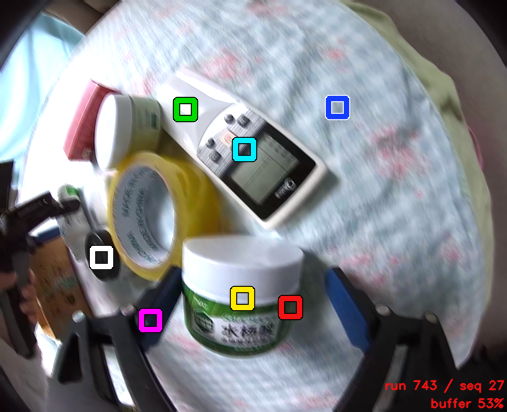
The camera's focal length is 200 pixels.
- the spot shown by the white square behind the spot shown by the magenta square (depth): 64 millimetres
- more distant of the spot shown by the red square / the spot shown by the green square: the spot shown by the green square
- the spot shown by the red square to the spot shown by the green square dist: 143 millimetres
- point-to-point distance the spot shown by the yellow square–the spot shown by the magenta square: 41 millimetres
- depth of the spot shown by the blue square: 99 millimetres
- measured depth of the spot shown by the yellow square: 72 millimetres
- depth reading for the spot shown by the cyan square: 112 millimetres
